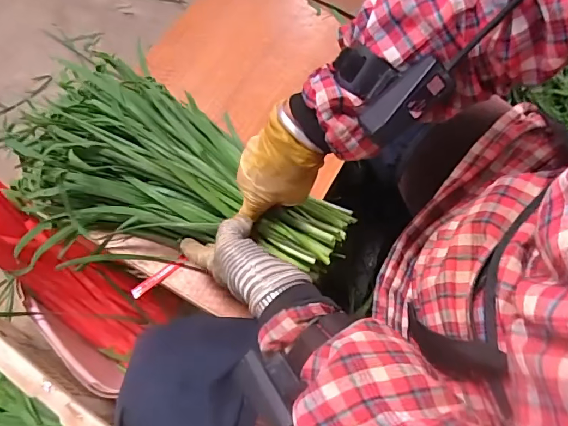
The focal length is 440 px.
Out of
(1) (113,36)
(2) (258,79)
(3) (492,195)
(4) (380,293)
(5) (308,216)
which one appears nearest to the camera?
(3) (492,195)

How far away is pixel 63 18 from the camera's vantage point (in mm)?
1114

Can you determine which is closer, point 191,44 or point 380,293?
point 380,293

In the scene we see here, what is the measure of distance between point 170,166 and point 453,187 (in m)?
0.308

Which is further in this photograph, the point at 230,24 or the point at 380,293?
the point at 230,24

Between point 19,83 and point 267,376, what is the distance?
3.377 feet

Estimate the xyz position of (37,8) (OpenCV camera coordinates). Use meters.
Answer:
(-0.641, -0.533, 1.098)

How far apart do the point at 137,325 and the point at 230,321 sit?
39.6 cm

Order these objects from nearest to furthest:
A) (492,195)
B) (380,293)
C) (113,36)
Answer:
1. (492,195)
2. (380,293)
3. (113,36)

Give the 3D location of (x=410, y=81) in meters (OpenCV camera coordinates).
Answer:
(0.093, -0.097, 0.324)

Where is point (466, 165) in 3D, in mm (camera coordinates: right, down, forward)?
(195, -51, 475)

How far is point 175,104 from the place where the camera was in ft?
1.832

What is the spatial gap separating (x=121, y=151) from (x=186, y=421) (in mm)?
300

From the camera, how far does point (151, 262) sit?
536mm

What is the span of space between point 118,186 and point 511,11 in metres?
0.424

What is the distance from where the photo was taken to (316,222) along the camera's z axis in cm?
47.5

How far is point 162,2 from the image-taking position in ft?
3.737

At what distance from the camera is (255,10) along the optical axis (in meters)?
0.719

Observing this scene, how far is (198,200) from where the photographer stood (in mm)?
495

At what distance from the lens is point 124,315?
2.415 ft

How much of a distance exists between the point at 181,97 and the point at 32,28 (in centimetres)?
73.0

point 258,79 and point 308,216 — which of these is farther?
point 258,79

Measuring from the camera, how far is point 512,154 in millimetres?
465
